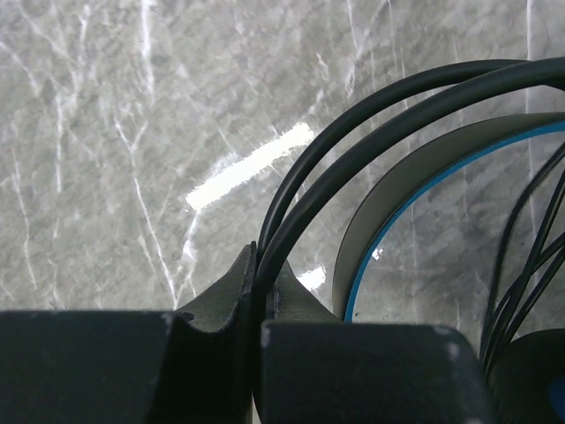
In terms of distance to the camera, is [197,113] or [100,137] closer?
[197,113]

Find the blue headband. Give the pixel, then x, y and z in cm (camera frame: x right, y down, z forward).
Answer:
(415, 190), at (4.1, -0.7, 10.5)

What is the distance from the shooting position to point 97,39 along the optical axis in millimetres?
269

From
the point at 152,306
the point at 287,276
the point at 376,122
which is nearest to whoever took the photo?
the point at 287,276

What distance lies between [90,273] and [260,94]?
22.3 cm

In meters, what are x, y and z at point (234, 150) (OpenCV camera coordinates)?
(-0.036, -0.049, 0.264)

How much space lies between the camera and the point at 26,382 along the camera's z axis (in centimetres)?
3.0

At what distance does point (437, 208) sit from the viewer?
0.796ft

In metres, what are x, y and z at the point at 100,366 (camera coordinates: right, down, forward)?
(-0.016, 0.014, 0.031)

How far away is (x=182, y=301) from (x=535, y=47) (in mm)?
316

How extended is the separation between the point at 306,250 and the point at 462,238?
112 millimetres

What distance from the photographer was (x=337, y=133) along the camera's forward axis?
11.9cm

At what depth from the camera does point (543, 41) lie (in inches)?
8.29

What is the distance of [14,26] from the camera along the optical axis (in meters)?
0.281

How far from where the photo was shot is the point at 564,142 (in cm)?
21.8

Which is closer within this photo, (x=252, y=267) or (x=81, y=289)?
(x=252, y=267)

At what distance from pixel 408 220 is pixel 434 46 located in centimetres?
11.7

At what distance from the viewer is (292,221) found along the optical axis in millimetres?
94
